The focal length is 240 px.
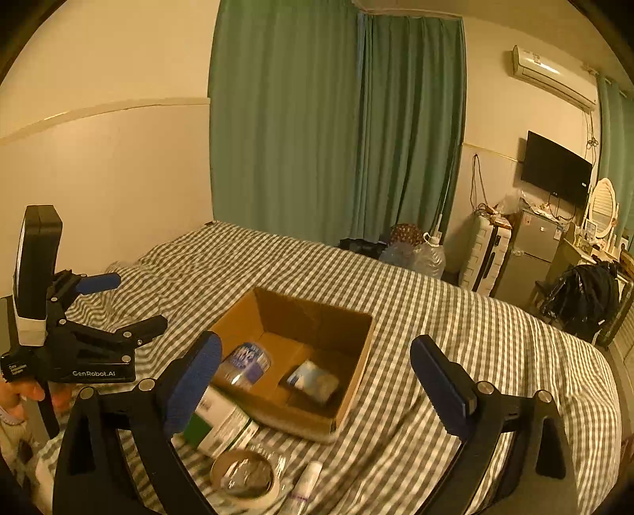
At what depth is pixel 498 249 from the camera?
1.360 meters

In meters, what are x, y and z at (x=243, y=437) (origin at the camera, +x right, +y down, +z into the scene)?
(-0.097, 0.226, 0.253)

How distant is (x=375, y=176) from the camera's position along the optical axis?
7.066 ft

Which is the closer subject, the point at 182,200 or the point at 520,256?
the point at 182,200

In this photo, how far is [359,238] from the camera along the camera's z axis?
2467 millimetres

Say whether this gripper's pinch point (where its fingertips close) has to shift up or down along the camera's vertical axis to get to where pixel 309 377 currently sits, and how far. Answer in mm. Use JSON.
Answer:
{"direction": "down", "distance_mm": 138}

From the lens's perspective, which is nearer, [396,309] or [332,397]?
[332,397]

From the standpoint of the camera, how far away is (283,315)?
0.431m

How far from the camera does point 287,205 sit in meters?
1.427

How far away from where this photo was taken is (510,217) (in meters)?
1.374

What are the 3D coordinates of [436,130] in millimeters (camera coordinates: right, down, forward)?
(1038, -1164, 1709)

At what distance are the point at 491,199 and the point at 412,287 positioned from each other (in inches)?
67.10

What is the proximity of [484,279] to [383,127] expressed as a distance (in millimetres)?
1549

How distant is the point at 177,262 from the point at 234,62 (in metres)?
0.841

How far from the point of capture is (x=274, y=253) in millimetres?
709

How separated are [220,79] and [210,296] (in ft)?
2.733

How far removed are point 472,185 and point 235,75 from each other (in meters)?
1.870

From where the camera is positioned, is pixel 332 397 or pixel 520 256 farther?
pixel 520 256

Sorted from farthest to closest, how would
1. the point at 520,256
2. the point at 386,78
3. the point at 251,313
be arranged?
the point at 386,78
the point at 520,256
the point at 251,313

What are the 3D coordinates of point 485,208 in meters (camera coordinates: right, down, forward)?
(1.345, -0.449, 1.590)

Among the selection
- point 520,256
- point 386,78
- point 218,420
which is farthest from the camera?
point 386,78

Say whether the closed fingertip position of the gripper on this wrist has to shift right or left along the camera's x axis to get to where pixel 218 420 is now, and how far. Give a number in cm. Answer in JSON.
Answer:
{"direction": "left", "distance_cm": 11.5}

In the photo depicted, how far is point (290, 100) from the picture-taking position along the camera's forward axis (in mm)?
1119

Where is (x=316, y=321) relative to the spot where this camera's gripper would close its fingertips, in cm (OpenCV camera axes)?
(-0.2, 6.0, 27.8)

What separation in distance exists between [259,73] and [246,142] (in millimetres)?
359

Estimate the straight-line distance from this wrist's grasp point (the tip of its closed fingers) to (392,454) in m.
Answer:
0.265

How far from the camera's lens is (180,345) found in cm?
40.4
